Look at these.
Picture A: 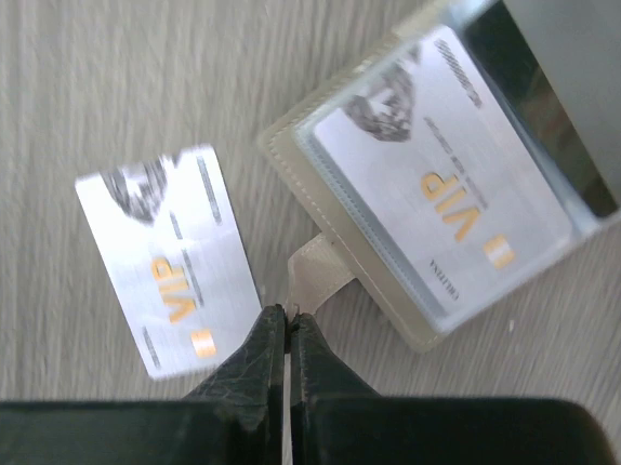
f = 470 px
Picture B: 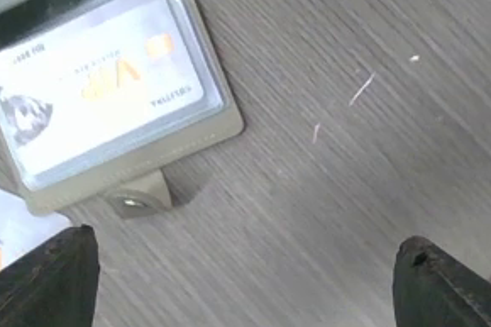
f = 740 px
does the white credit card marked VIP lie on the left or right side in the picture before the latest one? right
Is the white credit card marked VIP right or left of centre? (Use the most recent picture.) left
